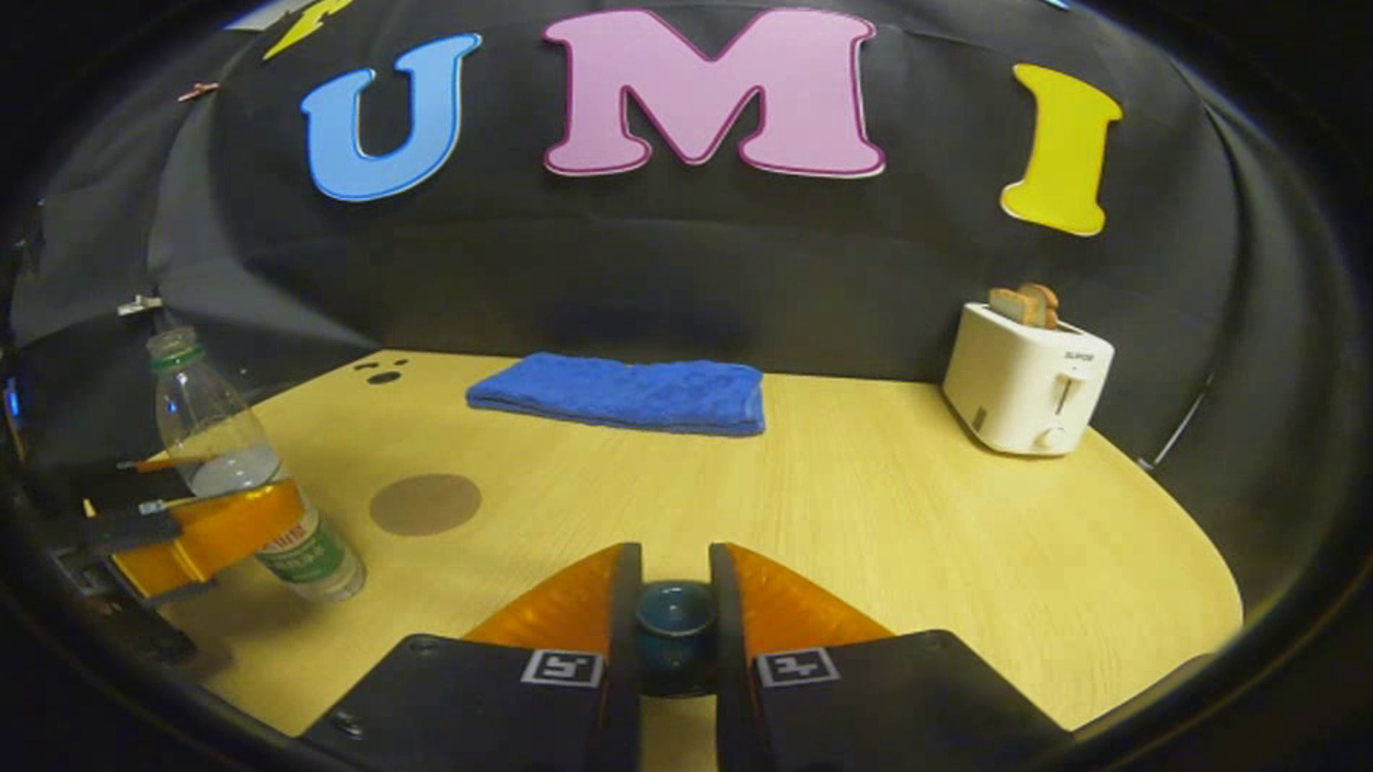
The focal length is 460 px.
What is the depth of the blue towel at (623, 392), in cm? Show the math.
True size ~ 36.0 cm
Endpoints: (476, 383), (762, 401)
Size in pixels = sqrt((762 - 476)**2 + (401 - 383)**2) = 287 px
Depth = focal length * true size / size in pixels = 460 * 36.0 / 287 = 57.7 cm
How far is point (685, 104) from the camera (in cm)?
46.3
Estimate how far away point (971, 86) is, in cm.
37.9
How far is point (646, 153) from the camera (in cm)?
50.3
